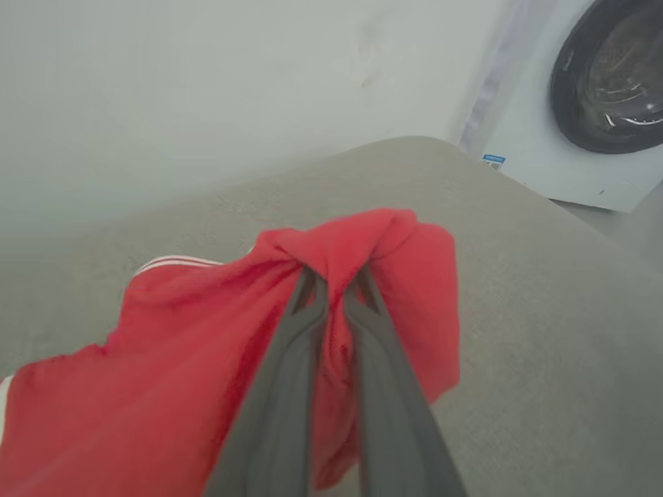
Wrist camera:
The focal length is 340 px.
Give me the range from the camera to the surface at (437,54).
(A) 30.4 cm
(B) 48.3 cm
(C) 121.8 cm
(D) 76.7 cm
(D) 76.7 cm
Give me the range from the camera to the surface at (606,340).
(A) 110.1 cm
(B) 15.8 cm
(C) 30.2 cm
(D) 57.7 cm
(C) 30.2 cm
Give me the range from the camera to the surface at (243,246).
(A) 18.7 cm
(B) 30.7 cm
(C) 50.4 cm
(D) 11.4 cm
(B) 30.7 cm
Give me the range from the camera to the surface at (599,354).
(A) 13.4 cm
(B) 19.7 cm
(C) 42.8 cm
(D) 29.0 cm
(D) 29.0 cm
